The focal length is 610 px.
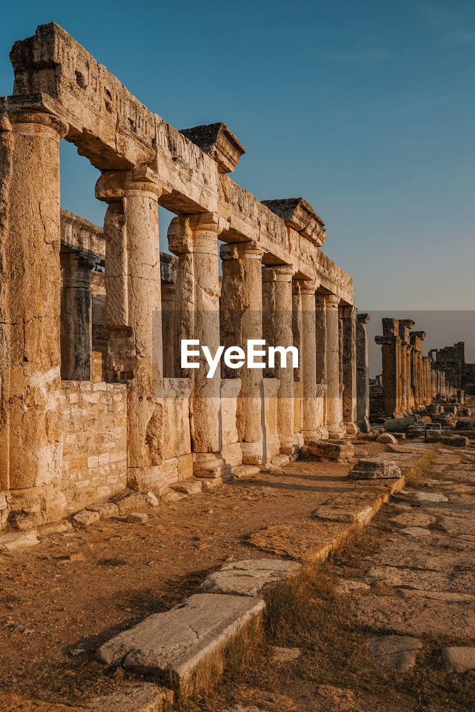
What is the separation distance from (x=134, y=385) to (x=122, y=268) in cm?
139

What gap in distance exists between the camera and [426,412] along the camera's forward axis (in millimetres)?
26217

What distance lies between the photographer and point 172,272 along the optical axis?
1469 centimetres

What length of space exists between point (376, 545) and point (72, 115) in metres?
5.00

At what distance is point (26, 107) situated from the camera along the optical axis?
17.8 feet

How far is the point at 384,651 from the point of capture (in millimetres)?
3279

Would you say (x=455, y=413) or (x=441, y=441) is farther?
(x=455, y=413)

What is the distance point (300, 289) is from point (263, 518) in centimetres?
841

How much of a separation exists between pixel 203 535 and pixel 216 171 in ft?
19.0

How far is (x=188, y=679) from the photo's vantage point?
2.69 m

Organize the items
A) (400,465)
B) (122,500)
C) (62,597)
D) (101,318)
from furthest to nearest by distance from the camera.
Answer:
(101,318)
(400,465)
(122,500)
(62,597)

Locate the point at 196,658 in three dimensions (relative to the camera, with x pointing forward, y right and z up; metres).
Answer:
(2.77, -0.19, -1.37)

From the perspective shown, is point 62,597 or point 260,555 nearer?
point 62,597

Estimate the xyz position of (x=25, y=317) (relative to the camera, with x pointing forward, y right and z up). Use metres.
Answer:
(5.40, -1.88, 0.35)

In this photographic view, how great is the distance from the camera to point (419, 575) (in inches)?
188

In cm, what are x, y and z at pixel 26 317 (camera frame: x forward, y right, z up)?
(540, -187, 34)

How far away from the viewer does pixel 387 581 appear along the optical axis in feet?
14.9

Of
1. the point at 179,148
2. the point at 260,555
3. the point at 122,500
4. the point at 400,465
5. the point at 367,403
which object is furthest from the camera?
the point at 367,403

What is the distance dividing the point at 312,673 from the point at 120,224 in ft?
18.4

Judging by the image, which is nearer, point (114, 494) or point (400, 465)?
point (114, 494)

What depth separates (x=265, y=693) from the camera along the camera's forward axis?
2817 millimetres

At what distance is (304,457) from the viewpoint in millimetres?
12491

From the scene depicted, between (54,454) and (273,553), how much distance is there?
215 centimetres
